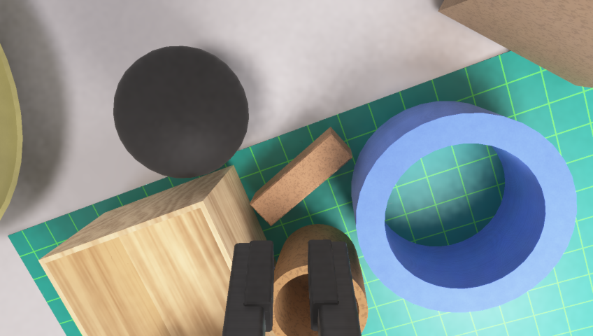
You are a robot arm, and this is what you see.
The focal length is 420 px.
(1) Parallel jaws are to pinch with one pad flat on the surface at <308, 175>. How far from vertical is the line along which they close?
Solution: ~0°.
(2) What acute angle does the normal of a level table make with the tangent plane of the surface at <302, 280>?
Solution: ~90°.
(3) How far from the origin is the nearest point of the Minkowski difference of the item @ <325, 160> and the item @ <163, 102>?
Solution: ~1 inch.
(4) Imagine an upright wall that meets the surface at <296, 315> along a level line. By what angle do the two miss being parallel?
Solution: ~1°.
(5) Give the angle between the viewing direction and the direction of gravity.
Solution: ~16°.
